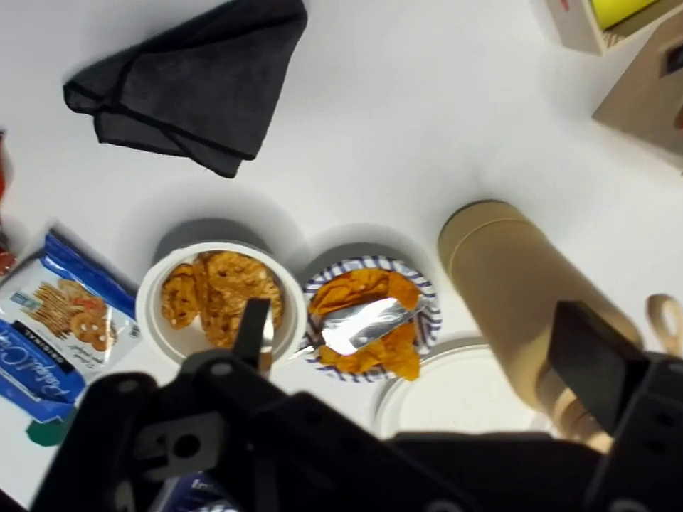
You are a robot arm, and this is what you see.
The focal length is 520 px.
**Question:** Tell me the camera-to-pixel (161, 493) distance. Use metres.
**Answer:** 0.109

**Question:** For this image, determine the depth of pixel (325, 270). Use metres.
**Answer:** 0.496

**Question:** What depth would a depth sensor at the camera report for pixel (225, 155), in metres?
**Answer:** 0.446

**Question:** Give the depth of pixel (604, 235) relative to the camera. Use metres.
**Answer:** 0.547

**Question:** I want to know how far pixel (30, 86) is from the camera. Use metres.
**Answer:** 0.425

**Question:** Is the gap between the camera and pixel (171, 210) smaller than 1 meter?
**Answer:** yes

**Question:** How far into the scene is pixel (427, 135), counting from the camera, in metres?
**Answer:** 0.479

